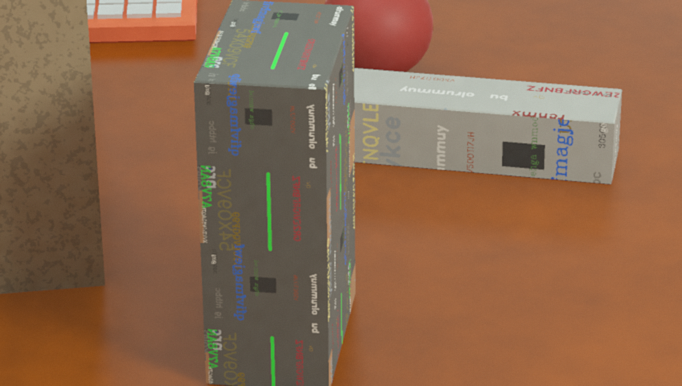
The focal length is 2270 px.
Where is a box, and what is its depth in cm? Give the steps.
Location: (486, 125)
Endpoints: (481, 173), (489, 79)
Size in the image = √((489 − 481)² + (173 − 79)²) = 94 px
Physical size ≈ 5.8 cm
Distance from the camera = focal length × physical size / size in the image = 2270 × 5.8 / 94 = 140.1 cm
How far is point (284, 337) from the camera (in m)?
1.10
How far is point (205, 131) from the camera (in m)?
1.05
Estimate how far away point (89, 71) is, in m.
1.15
